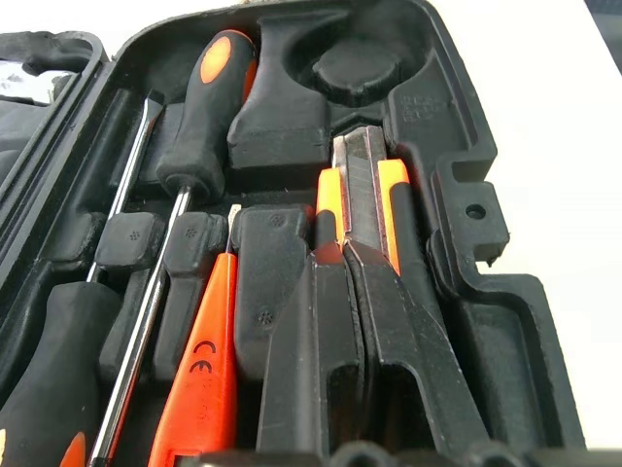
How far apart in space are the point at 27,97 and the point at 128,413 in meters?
0.15

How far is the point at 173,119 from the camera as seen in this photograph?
6.04 inches

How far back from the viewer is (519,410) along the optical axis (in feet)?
0.25

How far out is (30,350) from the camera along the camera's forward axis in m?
0.10

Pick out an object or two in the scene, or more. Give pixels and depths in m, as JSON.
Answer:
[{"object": "utility knife", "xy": [362, 191], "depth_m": 0.117}, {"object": "tester screwdriver", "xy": [200, 375], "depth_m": 0.090}]

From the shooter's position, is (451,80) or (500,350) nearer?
(500,350)

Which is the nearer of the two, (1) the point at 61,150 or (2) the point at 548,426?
(2) the point at 548,426

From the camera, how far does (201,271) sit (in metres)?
0.11

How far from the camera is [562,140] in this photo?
0.14m

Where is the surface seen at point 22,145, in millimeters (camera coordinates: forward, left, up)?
(142, 109, 34)

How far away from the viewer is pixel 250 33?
0.17 meters

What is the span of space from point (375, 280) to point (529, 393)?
3.9cm

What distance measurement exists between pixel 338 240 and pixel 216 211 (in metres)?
0.05

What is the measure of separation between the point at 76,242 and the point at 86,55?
0.11 meters

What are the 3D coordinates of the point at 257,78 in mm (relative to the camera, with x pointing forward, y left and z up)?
(149, 21, 62)

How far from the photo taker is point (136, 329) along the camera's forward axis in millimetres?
102

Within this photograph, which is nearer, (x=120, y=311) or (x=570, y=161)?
(x=120, y=311)

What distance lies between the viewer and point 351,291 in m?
0.07
